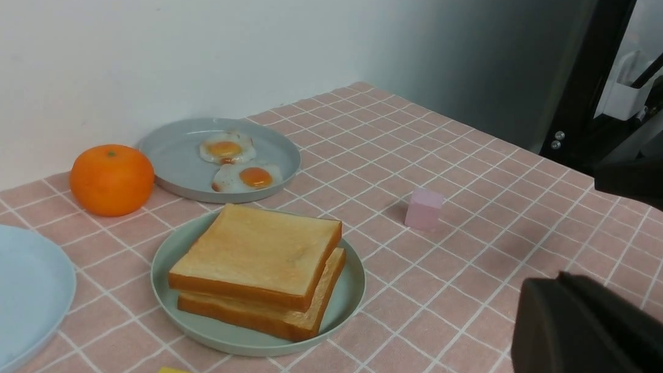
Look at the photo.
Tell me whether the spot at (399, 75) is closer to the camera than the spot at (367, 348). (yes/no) no
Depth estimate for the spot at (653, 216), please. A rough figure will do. 0.75 metres
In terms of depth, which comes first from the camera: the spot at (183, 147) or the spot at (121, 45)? the spot at (121, 45)
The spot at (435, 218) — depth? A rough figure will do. 0.64 metres
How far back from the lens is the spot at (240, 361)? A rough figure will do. 0.45 metres
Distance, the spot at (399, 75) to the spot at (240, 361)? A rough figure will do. 0.74 metres
